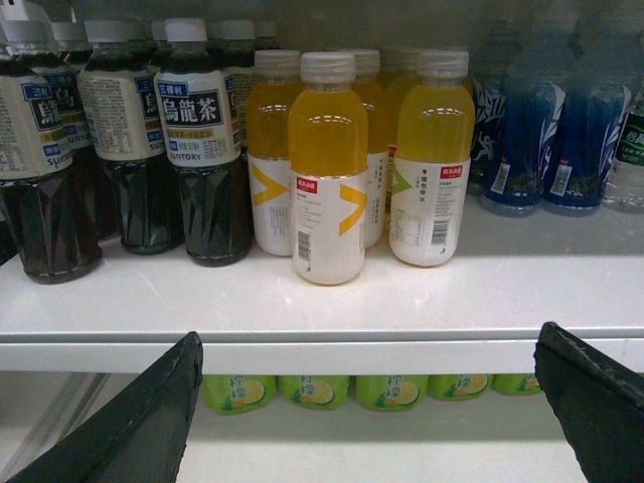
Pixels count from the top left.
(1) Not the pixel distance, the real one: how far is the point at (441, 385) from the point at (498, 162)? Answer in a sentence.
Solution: The straight-line distance between the point at (441, 385) and the point at (498, 162) is 285 mm.
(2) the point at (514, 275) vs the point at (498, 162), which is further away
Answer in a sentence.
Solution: Out of the point at (514, 275) and the point at (498, 162), the one further from the camera is the point at (498, 162).
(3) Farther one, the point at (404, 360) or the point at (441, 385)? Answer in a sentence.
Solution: Between the point at (404, 360) and the point at (441, 385), the greater distance from the camera belongs to the point at (441, 385).
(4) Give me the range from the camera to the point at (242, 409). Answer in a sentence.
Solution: The z-distance from the camera to the point at (242, 409) is 525 mm.
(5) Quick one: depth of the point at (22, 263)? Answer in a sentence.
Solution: Relative to the camera, the point at (22, 263) sits at a depth of 359 mm.
